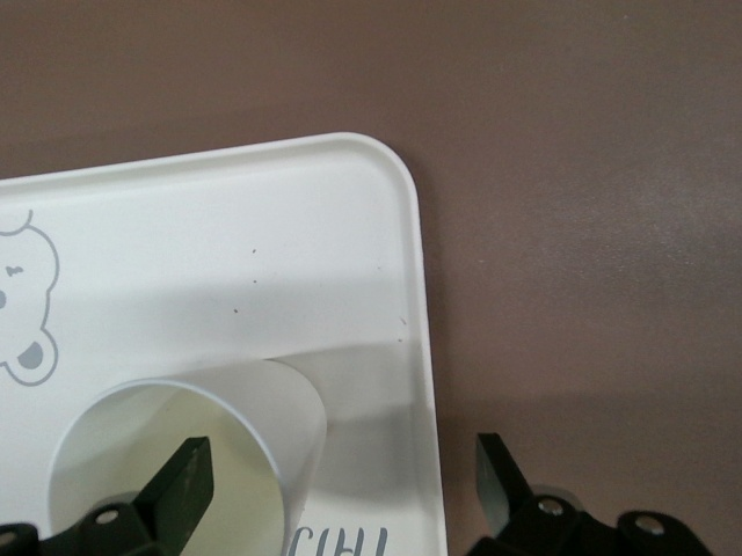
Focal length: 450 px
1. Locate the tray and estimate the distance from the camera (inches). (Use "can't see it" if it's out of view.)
(232,232), 8.3 in
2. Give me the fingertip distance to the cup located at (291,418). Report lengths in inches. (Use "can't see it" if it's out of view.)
0.9 in
